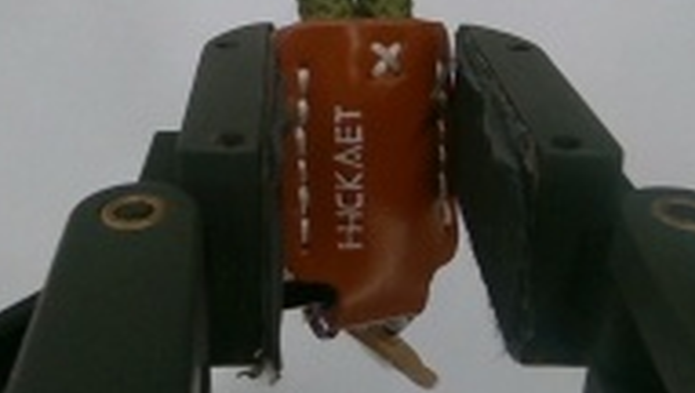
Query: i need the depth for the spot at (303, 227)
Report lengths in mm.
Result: 98
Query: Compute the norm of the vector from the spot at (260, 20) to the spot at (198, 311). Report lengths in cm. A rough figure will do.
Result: 18
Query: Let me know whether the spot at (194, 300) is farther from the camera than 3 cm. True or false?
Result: true
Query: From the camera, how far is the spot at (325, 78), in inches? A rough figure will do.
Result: 4
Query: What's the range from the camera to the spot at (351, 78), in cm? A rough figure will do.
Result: 10
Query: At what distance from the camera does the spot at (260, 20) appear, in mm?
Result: 235
